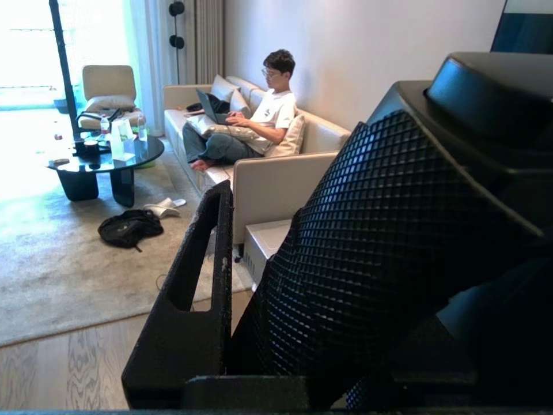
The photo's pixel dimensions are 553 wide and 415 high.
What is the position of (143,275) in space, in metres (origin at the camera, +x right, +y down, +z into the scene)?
(-0.749, 0.384, 2.037)

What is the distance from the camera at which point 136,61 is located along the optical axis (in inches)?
140.62

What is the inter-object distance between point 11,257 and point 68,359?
3.000ft

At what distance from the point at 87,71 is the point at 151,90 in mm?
634

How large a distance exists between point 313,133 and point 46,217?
189.8 centimetres

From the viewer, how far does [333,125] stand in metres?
2.34

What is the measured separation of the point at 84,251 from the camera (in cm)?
216.7

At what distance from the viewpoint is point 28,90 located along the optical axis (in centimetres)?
373.3

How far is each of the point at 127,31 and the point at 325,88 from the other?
2.18m

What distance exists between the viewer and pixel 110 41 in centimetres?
354.3

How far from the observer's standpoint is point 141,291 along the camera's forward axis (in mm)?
1929

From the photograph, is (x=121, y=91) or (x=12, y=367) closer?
(x=12, y=367)

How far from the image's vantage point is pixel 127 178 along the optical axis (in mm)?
2582

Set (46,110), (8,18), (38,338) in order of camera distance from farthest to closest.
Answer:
(46,110) → (8,18) → (38,338)

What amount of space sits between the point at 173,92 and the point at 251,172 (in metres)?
1.92

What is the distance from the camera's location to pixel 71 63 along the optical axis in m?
3.49

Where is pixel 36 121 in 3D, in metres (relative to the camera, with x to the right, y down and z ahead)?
(-2.655, -0.950, 3.899)

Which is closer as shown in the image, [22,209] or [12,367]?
[12,367]

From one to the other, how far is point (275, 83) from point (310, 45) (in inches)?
13.24

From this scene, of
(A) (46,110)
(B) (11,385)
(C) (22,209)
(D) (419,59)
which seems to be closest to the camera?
(B) (11,385)

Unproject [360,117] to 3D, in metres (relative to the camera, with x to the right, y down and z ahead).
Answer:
(0.482, -0.525, 2.233)

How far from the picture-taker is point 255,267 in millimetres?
1988

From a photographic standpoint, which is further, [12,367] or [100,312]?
[100,312]
